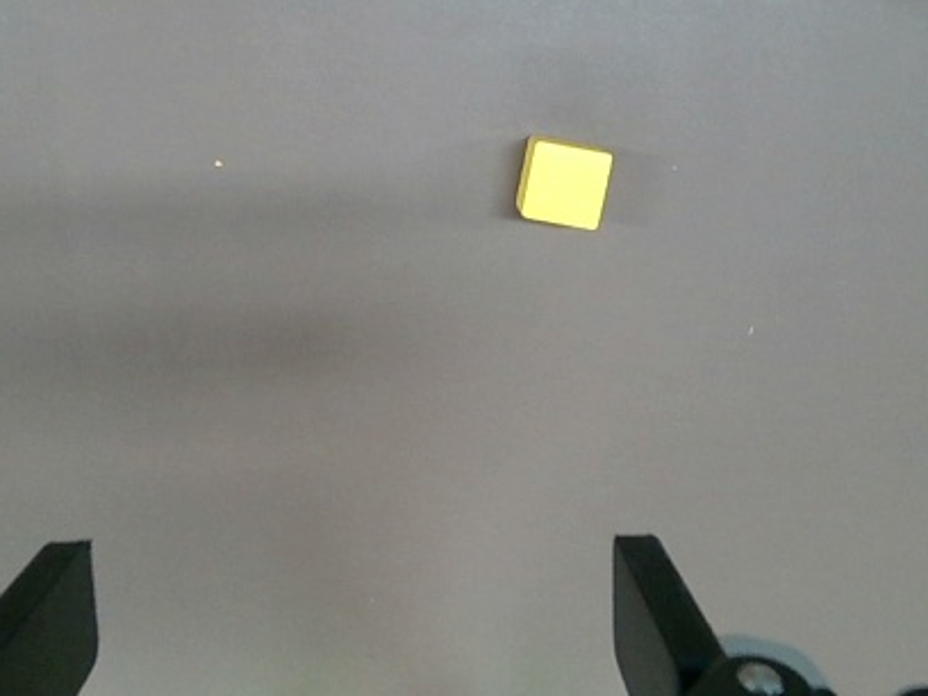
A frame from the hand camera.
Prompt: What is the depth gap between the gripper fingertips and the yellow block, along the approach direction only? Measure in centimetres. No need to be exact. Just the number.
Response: 40

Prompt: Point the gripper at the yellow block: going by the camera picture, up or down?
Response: up

